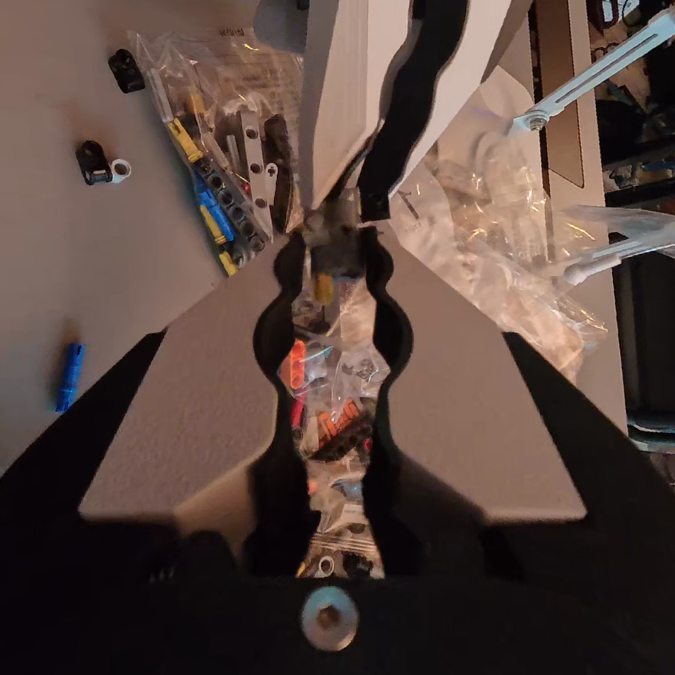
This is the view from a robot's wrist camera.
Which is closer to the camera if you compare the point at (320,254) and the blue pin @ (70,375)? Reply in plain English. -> Of the point at (320,254) and the blue pin @ (70,375), nearest the camera position is the point at (320,254).
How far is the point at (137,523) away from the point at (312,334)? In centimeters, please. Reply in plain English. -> A straight line from the point at (137,523) to the point at (312,334) would be 16.5 cm long.
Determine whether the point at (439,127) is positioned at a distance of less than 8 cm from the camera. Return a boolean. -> False
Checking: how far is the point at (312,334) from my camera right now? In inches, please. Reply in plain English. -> Measured from the camera, the point at (312,334) is 9.0 in away.
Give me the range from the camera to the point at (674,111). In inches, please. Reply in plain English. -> The distance from the camera to the point at (674,111) is 65.1 in.
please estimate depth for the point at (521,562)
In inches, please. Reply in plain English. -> From the viewpoint of this photo, the point at (521,562) is 2.5 in away.
